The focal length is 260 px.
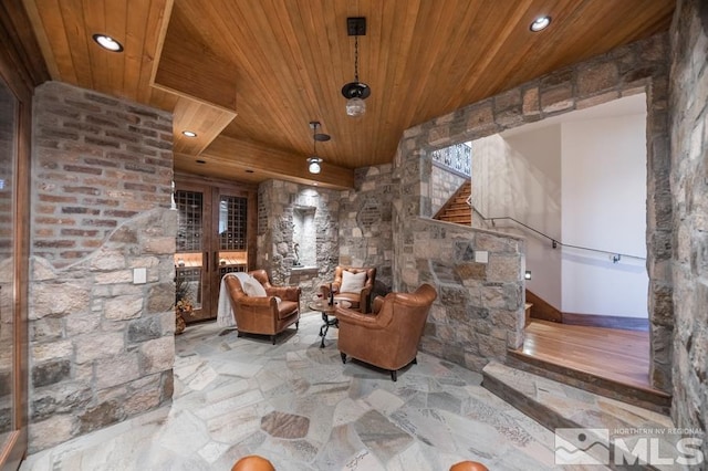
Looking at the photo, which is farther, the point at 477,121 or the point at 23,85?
the point at 477,121

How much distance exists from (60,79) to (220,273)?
11.4 ft

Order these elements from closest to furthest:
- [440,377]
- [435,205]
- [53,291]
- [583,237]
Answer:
[53,291]
[440,377]
[583,237]
[435,205]

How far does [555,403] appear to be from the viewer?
2000mm

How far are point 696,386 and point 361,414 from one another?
1.97 m

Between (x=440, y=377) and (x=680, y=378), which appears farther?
(x=440, y=377)

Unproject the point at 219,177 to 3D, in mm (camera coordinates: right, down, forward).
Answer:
(-2374, -1026, 4668)

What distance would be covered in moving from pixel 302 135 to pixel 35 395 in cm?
346

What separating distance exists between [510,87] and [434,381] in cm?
296

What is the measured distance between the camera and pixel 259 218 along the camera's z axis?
520cm

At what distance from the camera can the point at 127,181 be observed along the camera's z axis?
204cm

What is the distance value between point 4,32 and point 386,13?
6.70ft

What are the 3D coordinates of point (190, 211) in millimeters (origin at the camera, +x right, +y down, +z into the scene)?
(-2764, -403, 4477)

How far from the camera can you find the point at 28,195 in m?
1.72

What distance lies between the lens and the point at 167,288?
2213mm

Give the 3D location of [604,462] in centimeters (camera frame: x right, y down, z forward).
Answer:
(154, 140, 162)

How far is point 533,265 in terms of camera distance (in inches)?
156

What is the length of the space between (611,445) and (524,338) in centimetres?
133

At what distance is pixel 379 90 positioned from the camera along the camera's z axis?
2551 mm

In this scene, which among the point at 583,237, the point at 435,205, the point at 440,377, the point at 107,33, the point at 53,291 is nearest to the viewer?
the point at 107,33

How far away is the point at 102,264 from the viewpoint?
6.34ft

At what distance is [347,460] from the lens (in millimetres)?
1680

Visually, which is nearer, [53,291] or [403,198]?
[53,291]
